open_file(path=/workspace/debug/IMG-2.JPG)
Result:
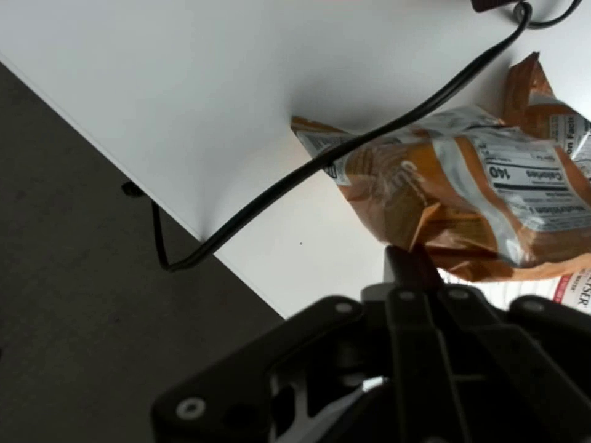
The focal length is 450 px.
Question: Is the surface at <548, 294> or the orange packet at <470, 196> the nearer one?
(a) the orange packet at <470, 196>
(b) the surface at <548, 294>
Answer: a

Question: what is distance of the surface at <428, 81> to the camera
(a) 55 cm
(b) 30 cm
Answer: b

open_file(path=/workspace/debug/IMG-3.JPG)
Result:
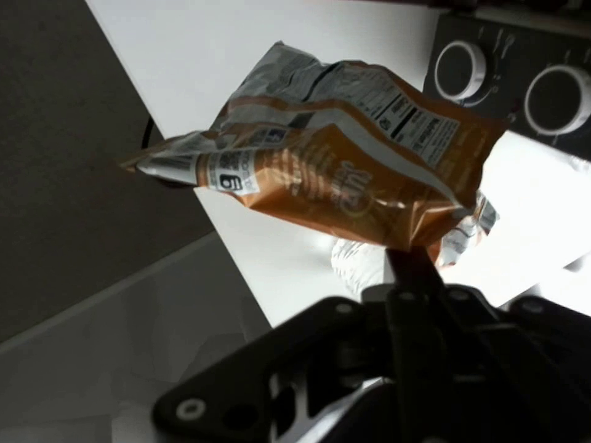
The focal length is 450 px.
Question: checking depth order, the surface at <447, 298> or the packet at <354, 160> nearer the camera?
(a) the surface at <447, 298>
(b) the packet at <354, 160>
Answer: a

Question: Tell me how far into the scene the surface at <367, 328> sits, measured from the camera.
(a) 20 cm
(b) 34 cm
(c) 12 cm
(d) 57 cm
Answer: c

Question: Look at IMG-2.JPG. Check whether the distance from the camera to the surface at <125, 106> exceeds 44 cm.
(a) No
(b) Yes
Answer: a

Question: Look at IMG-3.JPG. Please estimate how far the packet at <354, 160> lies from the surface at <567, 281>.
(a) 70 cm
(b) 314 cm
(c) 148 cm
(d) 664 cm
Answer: a

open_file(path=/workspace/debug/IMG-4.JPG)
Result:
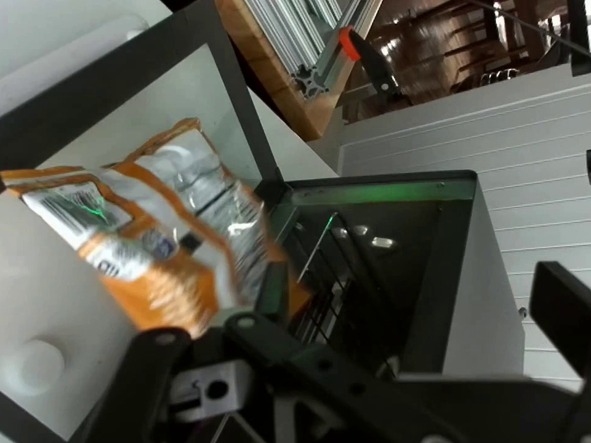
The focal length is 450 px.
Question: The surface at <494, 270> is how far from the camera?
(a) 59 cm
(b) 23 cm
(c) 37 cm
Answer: c

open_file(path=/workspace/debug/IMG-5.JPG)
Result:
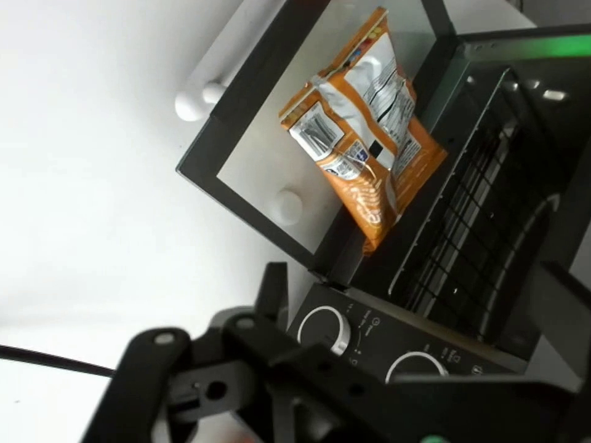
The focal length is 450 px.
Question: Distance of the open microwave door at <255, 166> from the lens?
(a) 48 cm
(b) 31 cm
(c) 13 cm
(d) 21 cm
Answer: b

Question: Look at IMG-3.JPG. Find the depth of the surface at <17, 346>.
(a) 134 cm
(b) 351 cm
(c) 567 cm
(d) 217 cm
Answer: a

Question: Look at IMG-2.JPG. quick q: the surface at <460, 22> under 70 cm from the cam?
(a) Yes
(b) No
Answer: a

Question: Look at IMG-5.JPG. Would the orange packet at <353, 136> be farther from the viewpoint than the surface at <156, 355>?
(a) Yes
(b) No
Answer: a

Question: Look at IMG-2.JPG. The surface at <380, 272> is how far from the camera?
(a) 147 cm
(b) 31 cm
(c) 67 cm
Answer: b

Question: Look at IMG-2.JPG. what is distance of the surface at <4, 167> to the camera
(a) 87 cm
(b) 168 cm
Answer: a

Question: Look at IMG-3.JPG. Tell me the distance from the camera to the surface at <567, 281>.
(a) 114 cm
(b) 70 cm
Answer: b

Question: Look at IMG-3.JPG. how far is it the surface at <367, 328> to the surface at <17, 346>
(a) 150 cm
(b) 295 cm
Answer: a

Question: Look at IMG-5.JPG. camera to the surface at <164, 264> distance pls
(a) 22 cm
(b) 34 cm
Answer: b

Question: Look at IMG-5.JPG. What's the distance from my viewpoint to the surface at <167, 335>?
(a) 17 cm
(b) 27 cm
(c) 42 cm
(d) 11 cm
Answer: d

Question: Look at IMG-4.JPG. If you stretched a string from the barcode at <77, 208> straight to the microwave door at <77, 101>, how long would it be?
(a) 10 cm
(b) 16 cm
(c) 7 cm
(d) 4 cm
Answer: c

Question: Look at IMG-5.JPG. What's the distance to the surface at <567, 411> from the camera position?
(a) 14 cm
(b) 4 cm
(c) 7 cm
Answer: c

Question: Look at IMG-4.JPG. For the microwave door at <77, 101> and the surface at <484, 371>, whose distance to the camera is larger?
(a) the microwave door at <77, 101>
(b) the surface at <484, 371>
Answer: b

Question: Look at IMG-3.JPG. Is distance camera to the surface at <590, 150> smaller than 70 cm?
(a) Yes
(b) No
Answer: a

